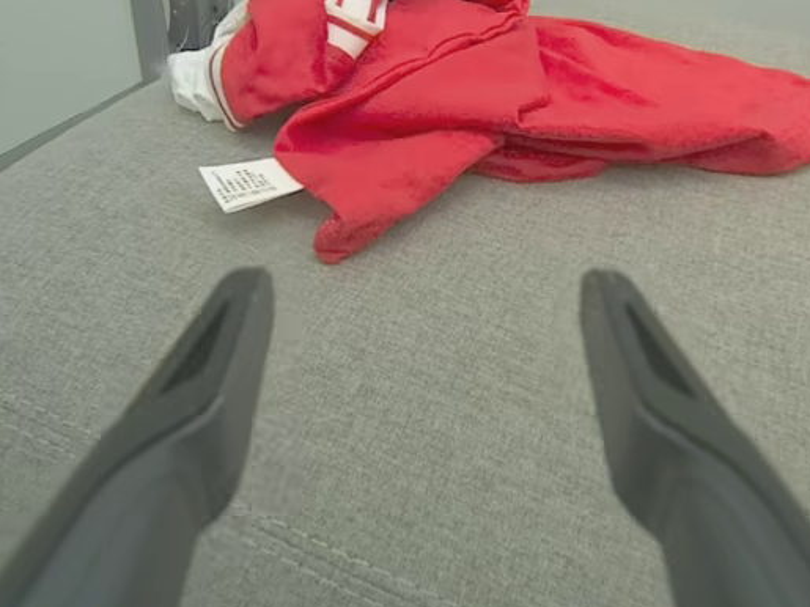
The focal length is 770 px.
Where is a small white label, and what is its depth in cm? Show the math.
Location: (246, 184)
Edge pixels: (211, 190), (294, 178)
Apparent size = sqrt((294 - 211)**2 + (190 - 178)**2) = 84 px
Actual size ~ 3.0 cm
Distance = focal length * actual size / apparent size = 770 * 3.0 / 84 = 27.5 cm
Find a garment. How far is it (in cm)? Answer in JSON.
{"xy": [441, 85], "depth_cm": 30.5}
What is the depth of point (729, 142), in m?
0.298
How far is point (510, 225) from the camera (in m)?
0.280
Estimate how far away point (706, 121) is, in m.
0.300
